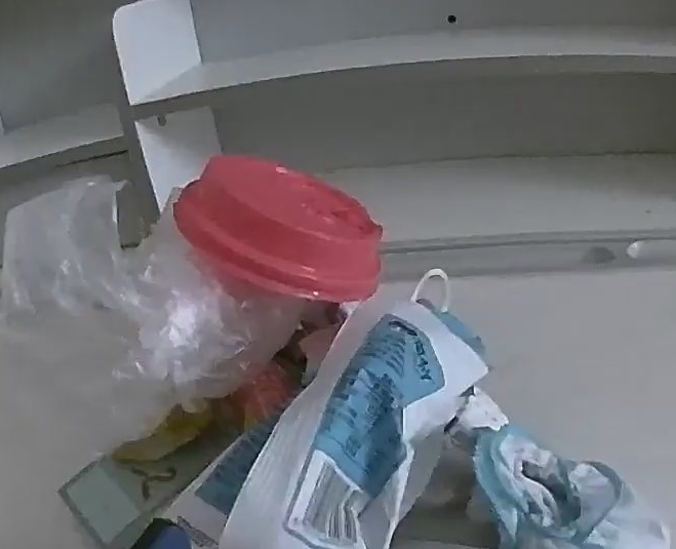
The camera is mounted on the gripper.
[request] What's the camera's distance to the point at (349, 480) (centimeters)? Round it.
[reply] 17 centimeters.
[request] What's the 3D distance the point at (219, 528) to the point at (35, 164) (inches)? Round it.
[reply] 16 inches.
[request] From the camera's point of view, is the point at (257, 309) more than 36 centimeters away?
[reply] No.
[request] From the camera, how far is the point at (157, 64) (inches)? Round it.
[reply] 19 inches.
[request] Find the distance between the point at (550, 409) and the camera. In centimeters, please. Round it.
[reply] 27 centimeters.
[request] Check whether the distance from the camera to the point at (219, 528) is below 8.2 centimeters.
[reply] No.
